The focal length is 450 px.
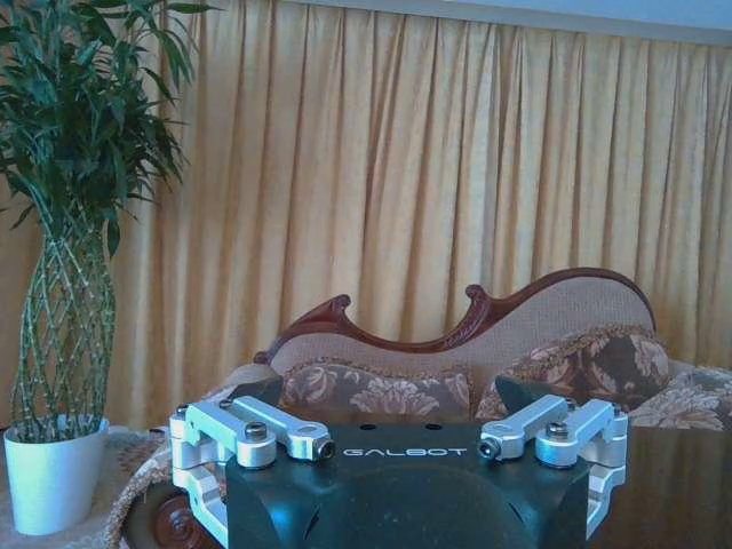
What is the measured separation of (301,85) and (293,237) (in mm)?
798

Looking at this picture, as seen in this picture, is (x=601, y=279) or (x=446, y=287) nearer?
(x=601, y=279)

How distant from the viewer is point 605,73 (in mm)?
2479

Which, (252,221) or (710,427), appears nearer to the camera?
(710,427)

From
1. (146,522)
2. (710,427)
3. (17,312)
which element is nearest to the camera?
(146,522)

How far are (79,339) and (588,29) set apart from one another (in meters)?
2.887

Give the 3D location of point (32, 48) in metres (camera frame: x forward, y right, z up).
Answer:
(1.480, -1.109, 0.767)

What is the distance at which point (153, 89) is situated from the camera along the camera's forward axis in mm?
2266

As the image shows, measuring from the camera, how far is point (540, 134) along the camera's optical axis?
245.1 cm

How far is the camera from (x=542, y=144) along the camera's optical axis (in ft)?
8.083

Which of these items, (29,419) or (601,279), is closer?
(29,419)

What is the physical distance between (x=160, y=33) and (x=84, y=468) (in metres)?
1.757

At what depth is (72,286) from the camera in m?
1.634

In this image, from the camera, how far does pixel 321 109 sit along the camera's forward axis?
2376 millimetres

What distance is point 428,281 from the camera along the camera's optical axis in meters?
2.440

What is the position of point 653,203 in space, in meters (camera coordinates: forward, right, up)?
(2.519, 1.607, 0.437)

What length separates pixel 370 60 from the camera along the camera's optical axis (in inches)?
93.05

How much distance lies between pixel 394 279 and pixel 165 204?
1.260m

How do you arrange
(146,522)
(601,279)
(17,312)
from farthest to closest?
(17,312) > (601,279) > (146,522)

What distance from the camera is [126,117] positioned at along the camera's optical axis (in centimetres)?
163.6

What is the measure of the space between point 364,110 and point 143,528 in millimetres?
2061

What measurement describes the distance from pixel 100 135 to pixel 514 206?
1.965m

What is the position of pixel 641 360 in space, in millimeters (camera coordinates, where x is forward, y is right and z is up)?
(1654, 1008, -297)
